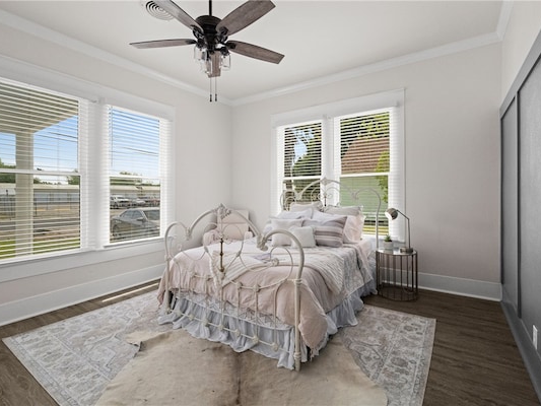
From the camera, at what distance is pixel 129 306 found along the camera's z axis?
10.9 ft

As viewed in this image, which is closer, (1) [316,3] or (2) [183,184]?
(1) [316,3]

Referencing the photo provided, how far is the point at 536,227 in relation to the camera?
6.12 ft

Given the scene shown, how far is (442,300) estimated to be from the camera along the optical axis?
331 centimetres

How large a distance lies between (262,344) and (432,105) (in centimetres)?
353

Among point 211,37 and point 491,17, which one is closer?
point 211,37

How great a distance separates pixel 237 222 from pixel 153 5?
3.52 metres

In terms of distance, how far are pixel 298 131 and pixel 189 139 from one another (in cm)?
185

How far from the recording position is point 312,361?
2.13 m

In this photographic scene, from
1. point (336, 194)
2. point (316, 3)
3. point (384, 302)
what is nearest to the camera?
point (316, 3)

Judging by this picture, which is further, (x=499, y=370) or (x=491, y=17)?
(x=491, y=17)

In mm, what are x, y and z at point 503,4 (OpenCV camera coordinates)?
(2288, -1942, 2749)

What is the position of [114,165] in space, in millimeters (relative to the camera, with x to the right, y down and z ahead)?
(-2093, -497, 3915)

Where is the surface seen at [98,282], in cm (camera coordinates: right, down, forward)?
(-217, 101, 371)

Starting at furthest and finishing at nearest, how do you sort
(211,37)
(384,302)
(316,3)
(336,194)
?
(336,194)
(384,302)
(316,3)
(211,37)

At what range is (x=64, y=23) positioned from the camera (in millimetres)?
3119

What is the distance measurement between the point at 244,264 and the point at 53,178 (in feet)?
8.39

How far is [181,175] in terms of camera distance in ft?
15.5

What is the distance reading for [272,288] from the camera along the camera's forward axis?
7.31ft

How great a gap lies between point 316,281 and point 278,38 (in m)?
2.77

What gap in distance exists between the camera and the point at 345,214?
3.86 meters

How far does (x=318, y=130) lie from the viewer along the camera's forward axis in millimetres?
4664

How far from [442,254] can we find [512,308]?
40.2 inches
